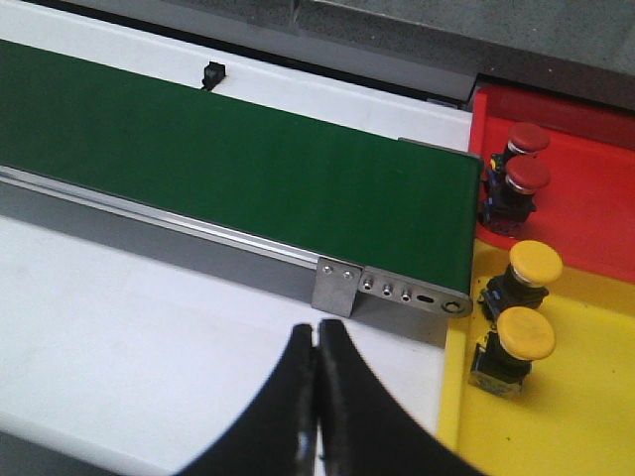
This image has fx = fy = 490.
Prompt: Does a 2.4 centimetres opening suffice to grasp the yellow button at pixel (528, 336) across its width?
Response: no

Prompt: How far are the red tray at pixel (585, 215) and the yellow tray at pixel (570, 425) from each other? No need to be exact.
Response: approximately 23 centimetres

